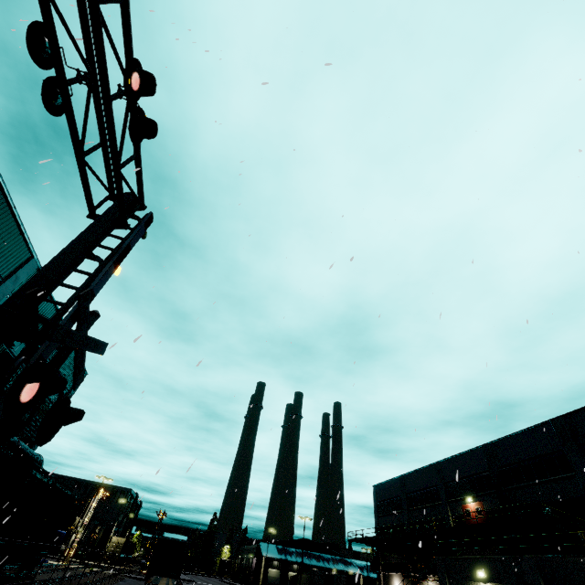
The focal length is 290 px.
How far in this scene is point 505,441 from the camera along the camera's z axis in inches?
1142

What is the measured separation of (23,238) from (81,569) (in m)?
42.3

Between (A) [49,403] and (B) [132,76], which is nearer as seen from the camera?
(B) [132,76]

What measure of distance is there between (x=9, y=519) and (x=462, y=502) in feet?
127

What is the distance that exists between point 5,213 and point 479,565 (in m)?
37.0

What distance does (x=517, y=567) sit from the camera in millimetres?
17750

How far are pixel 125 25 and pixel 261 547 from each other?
91529mm

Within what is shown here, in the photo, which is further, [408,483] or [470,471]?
[408,483]

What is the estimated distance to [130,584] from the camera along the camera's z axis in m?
31.7

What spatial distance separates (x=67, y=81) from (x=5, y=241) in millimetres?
16837

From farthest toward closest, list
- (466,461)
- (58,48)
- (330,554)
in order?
1. (330,554)
2. (466,461)
3. (58,48)

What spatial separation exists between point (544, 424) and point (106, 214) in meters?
35.7

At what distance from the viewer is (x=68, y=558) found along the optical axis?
40469 mm

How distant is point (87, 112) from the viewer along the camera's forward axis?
6.10 metres

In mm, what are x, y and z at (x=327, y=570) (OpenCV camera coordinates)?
(8647, 68394, 71875)

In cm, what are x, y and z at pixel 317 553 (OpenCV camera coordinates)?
(630, 6541, 7331)

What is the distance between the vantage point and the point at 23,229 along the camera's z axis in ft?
57.1

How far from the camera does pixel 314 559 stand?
6962 centimetres

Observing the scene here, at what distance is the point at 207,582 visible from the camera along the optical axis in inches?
2466

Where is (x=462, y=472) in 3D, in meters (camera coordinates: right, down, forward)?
(19.07, 20.09, 32.72)

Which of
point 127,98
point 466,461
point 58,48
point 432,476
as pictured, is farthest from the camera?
point 432,476

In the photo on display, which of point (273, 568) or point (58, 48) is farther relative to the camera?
point (273, 568)

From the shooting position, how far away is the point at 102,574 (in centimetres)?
3391
